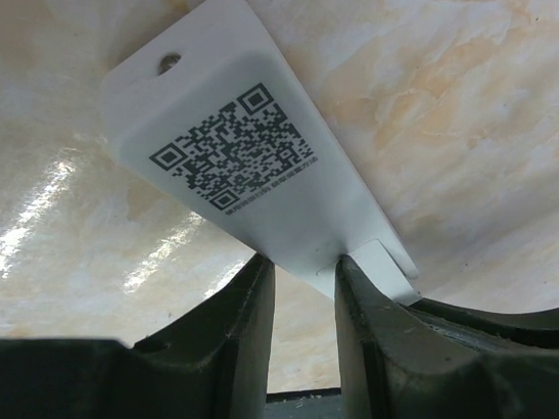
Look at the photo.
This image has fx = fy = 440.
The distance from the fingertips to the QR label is 7 cm.
